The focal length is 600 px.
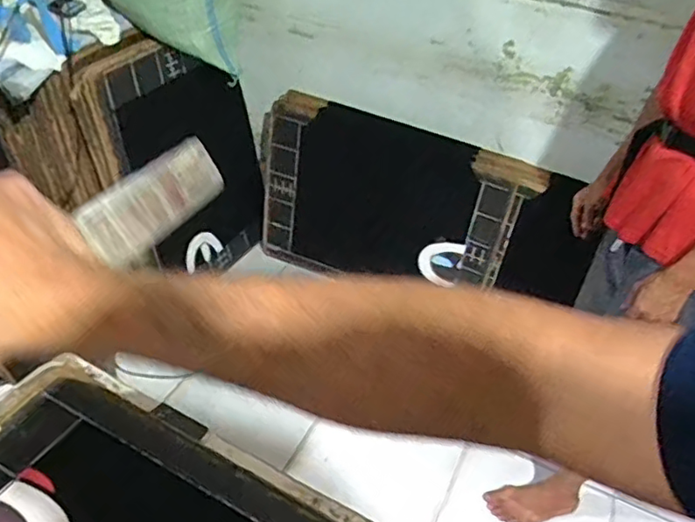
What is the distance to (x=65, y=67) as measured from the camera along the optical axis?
147.7 cm

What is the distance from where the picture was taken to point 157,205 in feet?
1.306

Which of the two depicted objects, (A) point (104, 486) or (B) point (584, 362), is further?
(A) point (104, 486)

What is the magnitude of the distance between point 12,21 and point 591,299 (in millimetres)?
1479

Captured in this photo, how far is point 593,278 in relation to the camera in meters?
1.301

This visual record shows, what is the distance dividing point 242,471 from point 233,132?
4.845ft

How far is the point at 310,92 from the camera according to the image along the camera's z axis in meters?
1.941

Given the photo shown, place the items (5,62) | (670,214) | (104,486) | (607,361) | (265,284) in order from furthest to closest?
1. (5,62)
2. (670,214)
3. (104,486)
4. (265,284)
5. (607,361)

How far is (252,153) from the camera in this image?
2.121 m

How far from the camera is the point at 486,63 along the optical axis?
163.9 centimetres

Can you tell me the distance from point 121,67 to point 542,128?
113.0cm

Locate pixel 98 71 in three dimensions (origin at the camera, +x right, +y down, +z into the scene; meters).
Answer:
(-0.623, -0.474, 1.512)

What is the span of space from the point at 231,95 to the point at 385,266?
0.765m

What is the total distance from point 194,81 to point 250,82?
0.741 ft

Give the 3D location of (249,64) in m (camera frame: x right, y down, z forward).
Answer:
(-0.315, -0.629, 1.933)

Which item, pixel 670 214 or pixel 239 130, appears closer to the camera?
pixel 670 214

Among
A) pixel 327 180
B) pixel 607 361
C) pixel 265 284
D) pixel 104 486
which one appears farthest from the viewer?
pixel 327 180

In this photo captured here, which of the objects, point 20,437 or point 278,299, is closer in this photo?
point 278,299

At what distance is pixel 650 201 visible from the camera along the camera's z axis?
3.552ft

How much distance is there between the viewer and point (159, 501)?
701 mm

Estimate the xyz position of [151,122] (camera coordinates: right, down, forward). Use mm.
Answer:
(-595, -422, 1837)

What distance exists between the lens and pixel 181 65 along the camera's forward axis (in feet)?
5.688

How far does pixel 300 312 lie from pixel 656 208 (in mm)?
973
